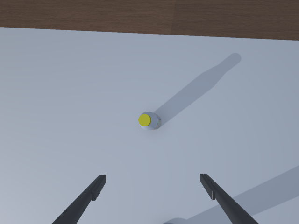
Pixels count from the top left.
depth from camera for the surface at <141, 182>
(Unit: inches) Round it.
It's about 21 in away.

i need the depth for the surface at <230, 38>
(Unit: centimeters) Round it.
The camera is 52 cm from the surface at <230, 38>.

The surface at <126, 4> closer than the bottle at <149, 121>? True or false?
False

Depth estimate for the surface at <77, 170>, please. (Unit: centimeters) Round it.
Depth: 58 cm.

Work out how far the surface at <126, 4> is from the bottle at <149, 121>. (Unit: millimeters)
Roughly 1649 mm.

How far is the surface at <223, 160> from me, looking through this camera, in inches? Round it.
19 in.

